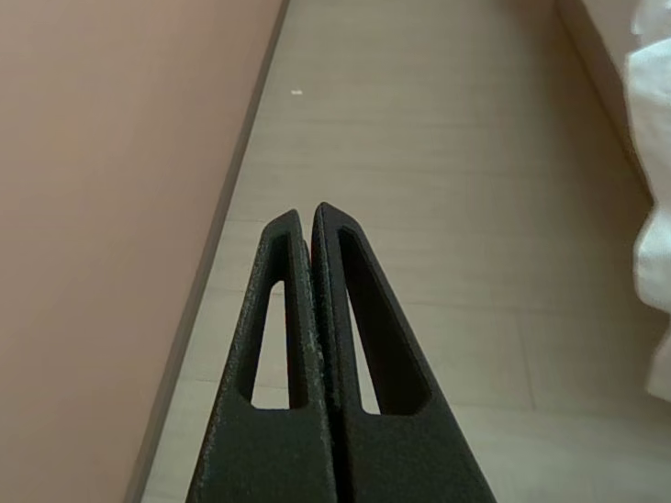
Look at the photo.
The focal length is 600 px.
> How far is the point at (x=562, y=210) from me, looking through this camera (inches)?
That's 50.7 in.
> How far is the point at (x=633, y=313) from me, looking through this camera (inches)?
That's 43.2 in.
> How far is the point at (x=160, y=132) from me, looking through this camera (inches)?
That's 33.1 in.
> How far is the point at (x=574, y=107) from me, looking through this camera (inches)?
That's 60.8 in.
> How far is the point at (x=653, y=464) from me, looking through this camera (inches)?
That's 35.5 in.
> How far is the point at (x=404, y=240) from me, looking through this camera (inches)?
That's 48.7 in.
